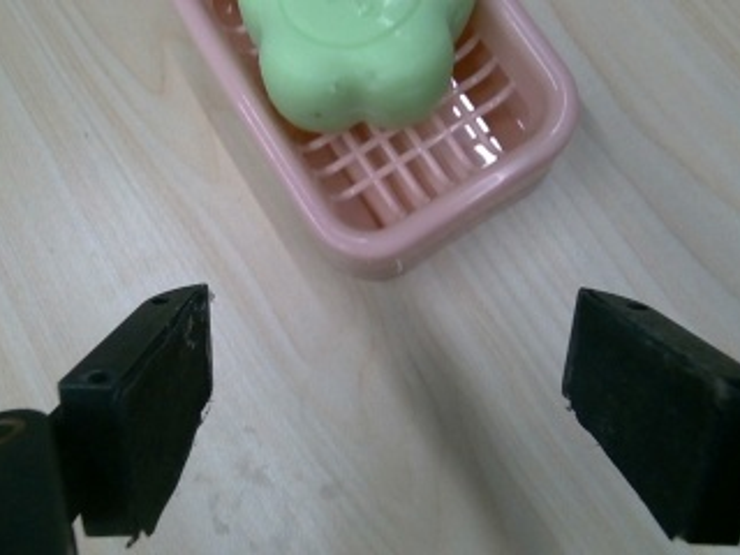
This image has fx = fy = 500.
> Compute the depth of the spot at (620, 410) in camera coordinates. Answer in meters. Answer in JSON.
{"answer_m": 0.085}
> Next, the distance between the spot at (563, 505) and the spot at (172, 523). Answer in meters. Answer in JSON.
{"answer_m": 0.126}
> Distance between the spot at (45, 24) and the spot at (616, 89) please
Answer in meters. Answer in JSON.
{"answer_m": 0.214}
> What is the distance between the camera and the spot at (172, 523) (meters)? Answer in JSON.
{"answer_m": 0.163}
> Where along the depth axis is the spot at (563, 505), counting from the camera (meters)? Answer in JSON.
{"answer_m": 0.157}
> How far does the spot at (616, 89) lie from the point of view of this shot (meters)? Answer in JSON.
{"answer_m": 0.171}
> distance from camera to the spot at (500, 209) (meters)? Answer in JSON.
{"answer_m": 0.167}
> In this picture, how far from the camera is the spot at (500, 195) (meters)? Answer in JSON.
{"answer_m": 0.142}
